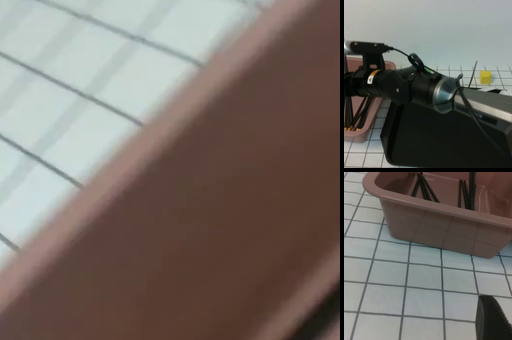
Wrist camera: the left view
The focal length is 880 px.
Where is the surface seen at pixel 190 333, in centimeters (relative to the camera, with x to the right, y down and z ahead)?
(0.7, 5.7, 30.9)

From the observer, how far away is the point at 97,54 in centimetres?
45.7

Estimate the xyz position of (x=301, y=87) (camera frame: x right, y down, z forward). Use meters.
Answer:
(0.043, -0.027, 0.288)

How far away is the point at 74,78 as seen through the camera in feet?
1.49

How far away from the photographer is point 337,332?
0.32 m

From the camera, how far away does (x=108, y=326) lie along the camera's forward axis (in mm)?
288

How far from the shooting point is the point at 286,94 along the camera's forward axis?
28.6 centimetres

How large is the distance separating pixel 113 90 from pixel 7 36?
103 millimetres

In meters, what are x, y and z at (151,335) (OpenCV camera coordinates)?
(-0.006, 0.056, 0.300)

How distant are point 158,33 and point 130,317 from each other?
0.631ft

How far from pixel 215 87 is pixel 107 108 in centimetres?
16.7

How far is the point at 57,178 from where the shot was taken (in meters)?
0.42

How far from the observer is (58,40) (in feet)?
1.58

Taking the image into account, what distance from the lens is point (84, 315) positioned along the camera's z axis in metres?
0.28

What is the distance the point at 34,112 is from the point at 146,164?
198 millimetres

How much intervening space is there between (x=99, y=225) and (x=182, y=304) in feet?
0.17

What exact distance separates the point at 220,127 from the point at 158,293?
6.0cm

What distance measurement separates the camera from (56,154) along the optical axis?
427mm
